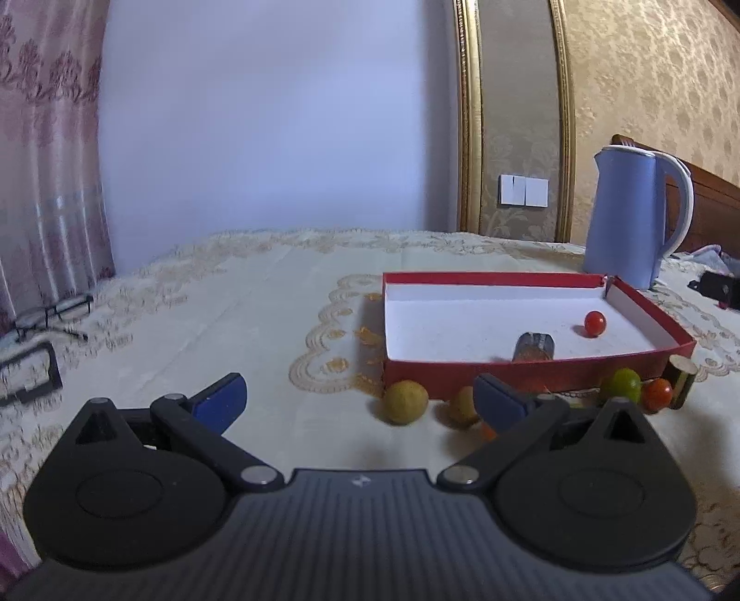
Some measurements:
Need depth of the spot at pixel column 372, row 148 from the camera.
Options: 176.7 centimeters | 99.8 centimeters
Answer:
99.8 centimeters
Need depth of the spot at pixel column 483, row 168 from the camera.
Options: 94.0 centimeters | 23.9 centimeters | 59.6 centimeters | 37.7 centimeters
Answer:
94.0 centimeters
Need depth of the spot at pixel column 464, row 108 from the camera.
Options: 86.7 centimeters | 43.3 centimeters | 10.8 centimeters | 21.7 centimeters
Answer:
86.7 centimeters
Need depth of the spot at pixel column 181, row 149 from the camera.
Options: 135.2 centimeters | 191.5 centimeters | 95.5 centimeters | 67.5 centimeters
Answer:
95.5 centimeters
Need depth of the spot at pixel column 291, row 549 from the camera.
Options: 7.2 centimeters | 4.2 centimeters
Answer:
4.2 centimeters
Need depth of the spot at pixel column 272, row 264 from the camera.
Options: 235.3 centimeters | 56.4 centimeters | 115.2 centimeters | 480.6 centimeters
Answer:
56.4 centimeters
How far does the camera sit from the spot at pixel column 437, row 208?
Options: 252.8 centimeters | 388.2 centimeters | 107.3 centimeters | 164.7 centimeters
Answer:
107.3 centimeters
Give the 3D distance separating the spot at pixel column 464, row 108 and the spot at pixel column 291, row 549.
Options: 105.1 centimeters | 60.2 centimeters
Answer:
105.1 centimeters
